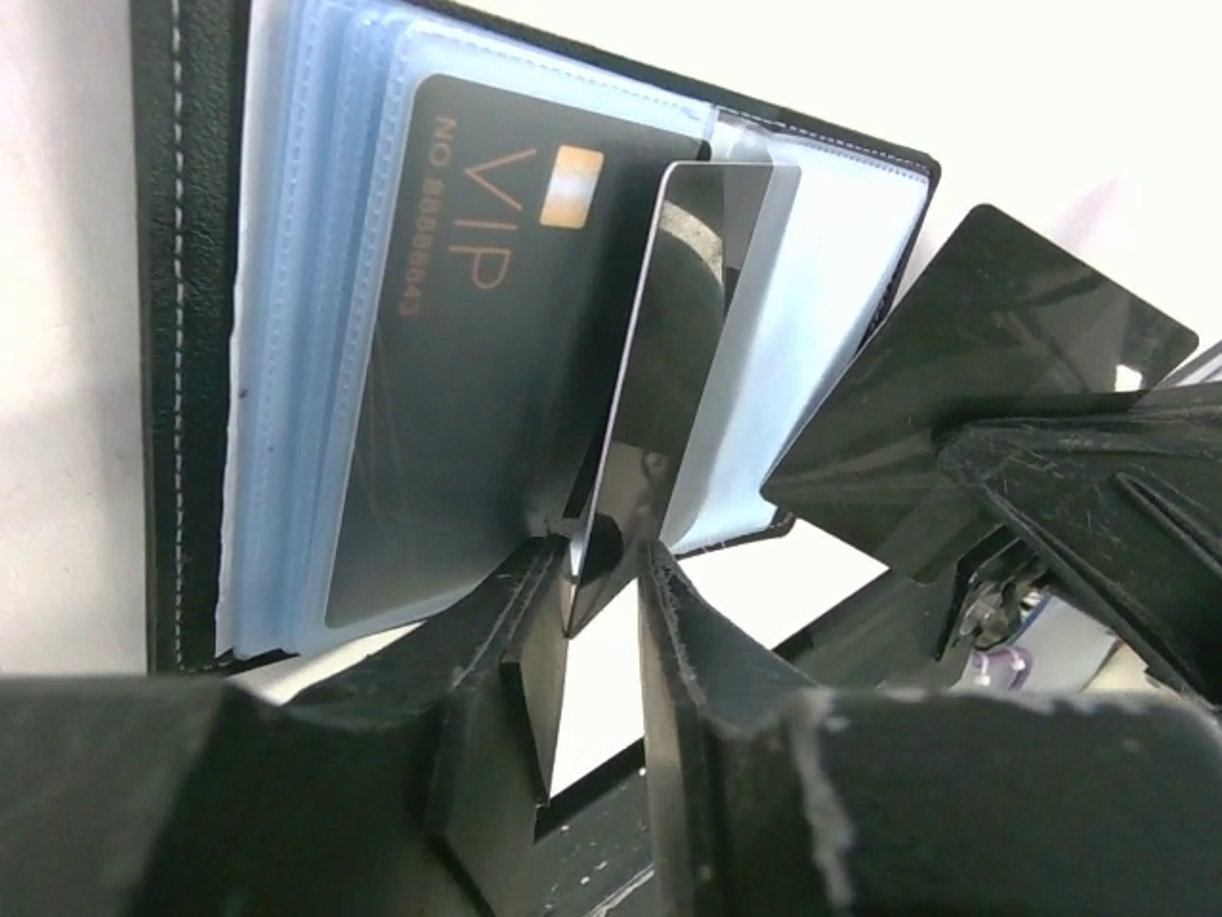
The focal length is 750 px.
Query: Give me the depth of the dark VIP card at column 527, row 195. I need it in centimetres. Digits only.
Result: 11.0
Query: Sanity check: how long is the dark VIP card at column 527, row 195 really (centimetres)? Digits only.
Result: 8.2
